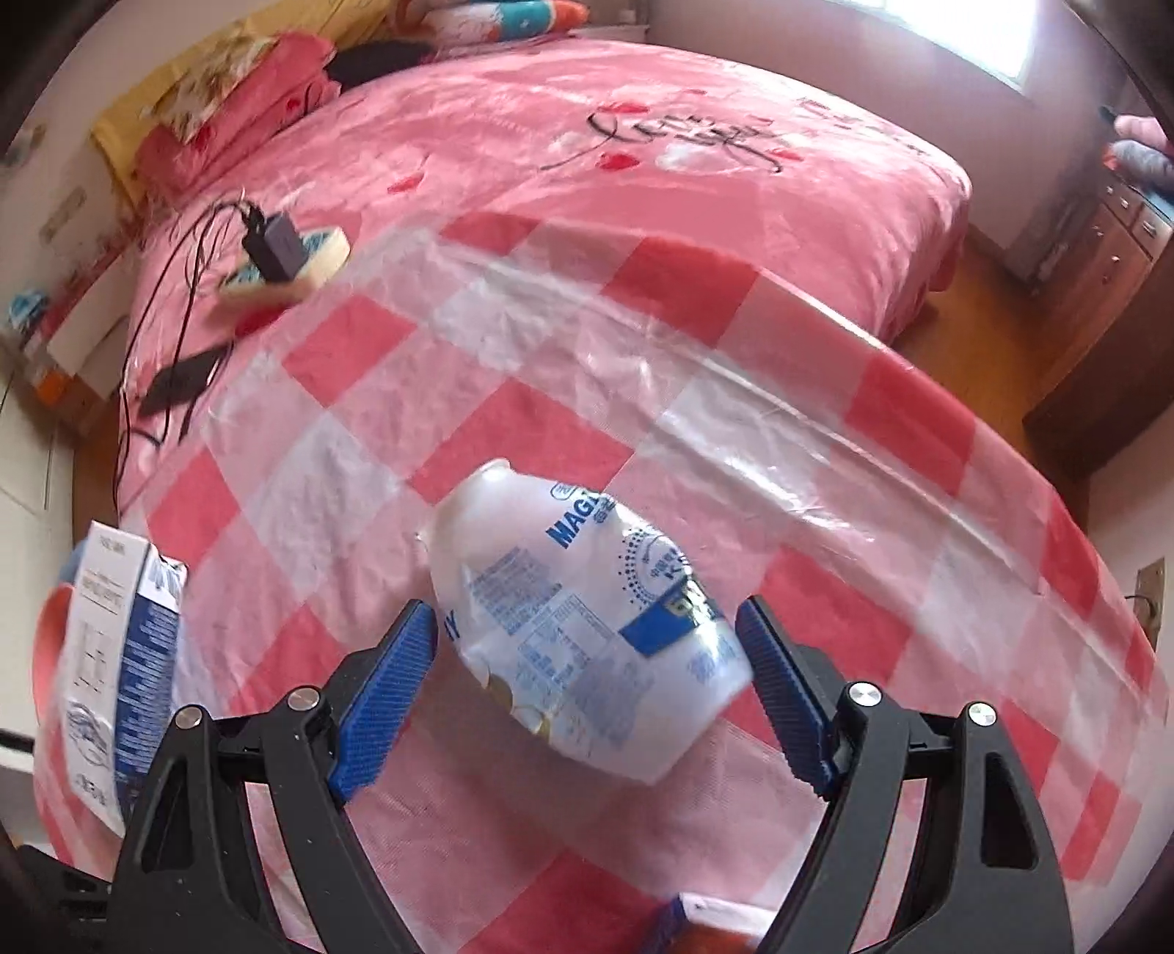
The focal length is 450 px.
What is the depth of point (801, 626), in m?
0.12
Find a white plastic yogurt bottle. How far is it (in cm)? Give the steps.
Pixel: (587, 624)
Opposite edges: (503, 693), (655, 527)
Span in pixels = √((655 − 503)² + (693 − 527)²) = 225 px
Actual span ≈ 5.6 cm
Depth = focal length × actual span / span in pixels = 450 × 5.6 / 225 = 11.2 cm
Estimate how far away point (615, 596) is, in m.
0.10
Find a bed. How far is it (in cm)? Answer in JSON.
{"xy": [660, 147], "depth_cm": 44.1}
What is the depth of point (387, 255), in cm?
20.8
